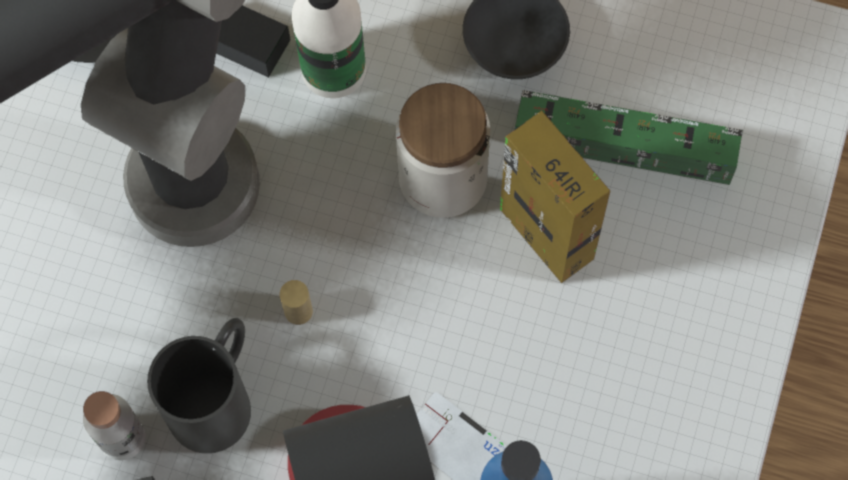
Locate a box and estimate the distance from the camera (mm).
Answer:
[552,196], 1496 mm

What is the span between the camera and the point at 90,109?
4.841ft

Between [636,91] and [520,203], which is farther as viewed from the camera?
[636,91]

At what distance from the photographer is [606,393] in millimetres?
1609

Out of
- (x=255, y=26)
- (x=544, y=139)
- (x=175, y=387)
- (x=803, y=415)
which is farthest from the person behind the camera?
(x=803, y=415)

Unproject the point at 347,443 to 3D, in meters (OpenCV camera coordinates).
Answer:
(-0.043, 0.114, 0.993)

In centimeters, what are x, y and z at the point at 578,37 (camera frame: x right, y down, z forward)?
(15.1, -19.8, 173.1)

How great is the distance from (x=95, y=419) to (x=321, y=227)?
29.7 centimetres

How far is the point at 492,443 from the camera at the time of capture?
5.228 ft

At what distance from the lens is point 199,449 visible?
1.580 metres

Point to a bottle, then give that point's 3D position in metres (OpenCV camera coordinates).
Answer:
(113,425), at (-0.265, 0.158, 1.511)

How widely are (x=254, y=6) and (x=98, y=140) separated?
0.668 ft

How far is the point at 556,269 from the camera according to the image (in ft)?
5.342

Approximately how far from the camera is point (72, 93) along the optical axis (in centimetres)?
171.7

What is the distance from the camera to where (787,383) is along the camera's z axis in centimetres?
233.9

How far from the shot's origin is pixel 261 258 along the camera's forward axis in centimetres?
165.7

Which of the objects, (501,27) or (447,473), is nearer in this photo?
(447,473)

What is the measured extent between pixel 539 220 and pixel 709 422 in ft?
0.788

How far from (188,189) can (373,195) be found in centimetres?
18.4
